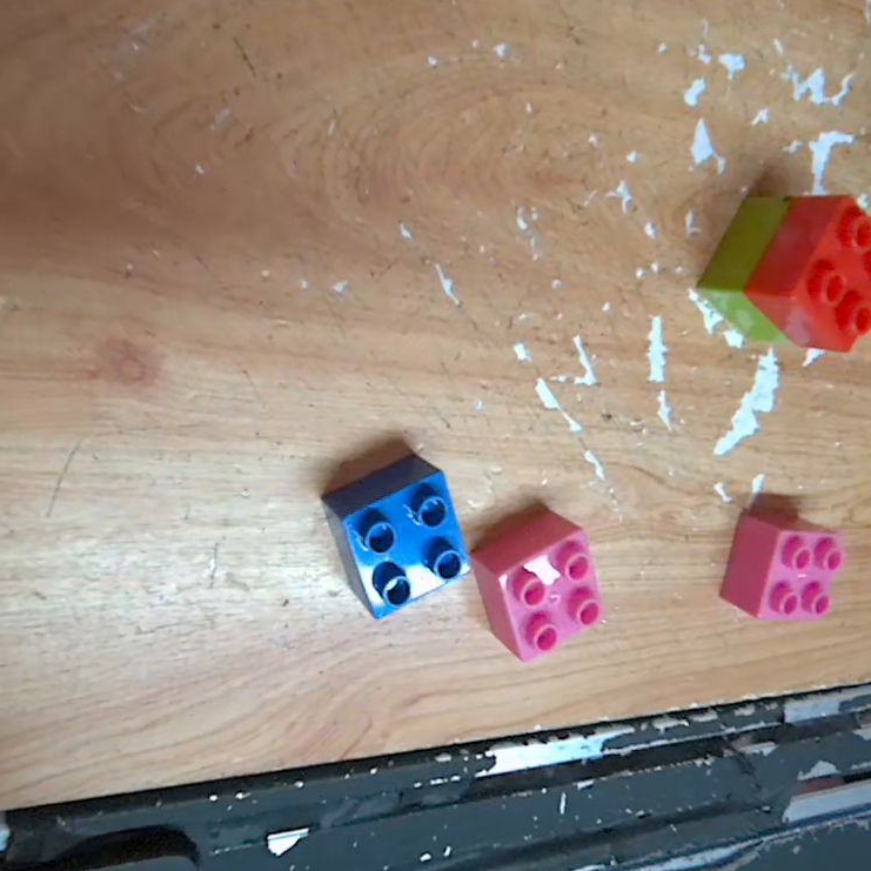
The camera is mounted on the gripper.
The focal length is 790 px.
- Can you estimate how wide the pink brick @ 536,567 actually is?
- Around 3.5 cm across.
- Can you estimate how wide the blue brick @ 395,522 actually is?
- Around 3.4 cm across.
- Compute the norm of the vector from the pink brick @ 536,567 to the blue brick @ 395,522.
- Roughly 5.0 cm in a straight line.
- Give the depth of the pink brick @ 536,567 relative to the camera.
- It's 24.1 cm away.
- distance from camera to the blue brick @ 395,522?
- Depth: 21.8 cm.
